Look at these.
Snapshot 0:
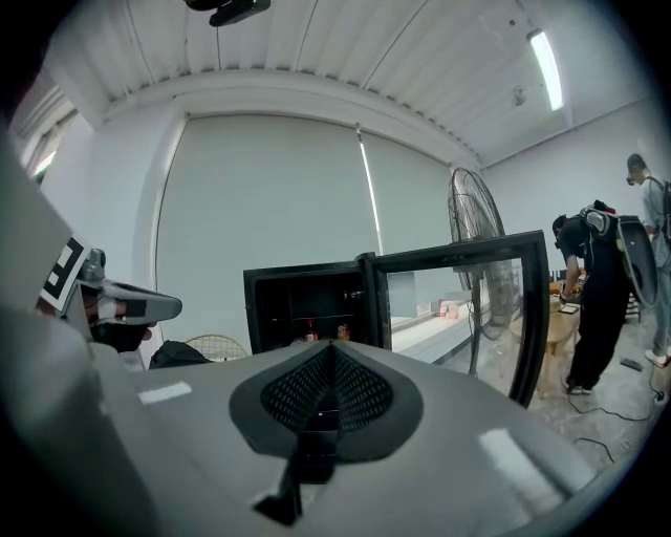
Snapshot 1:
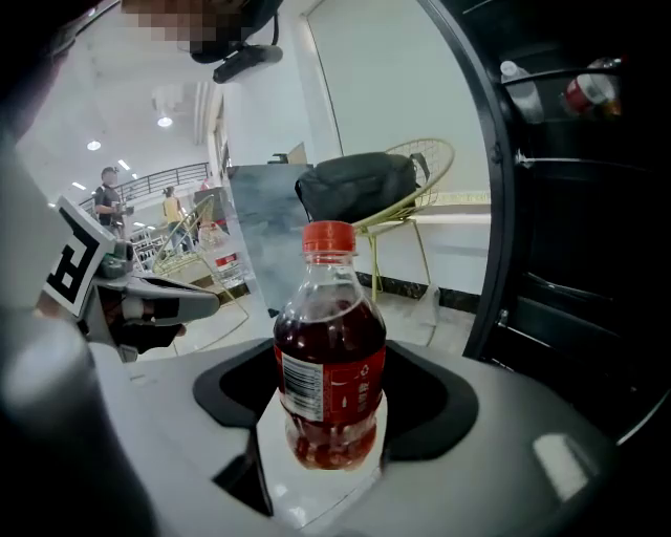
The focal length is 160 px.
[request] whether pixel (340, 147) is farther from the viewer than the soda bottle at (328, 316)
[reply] Yes.
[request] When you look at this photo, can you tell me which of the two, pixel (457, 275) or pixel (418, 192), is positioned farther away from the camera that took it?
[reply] pixel (457, 275)
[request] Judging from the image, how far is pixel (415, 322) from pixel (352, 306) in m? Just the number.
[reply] 0.66
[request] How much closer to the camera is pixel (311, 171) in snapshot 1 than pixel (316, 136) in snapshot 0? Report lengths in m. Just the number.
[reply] 0.82
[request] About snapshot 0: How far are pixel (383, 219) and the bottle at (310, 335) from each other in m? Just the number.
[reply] 1.17
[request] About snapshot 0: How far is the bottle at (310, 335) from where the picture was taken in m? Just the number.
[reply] 0.66
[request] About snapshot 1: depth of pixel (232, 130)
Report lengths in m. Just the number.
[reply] 1.87
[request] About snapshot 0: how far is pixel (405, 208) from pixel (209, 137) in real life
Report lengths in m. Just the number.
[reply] 1.98
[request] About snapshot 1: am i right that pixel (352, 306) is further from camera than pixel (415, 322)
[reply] No.
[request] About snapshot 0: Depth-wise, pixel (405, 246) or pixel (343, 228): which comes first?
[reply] pixel (343, 228)
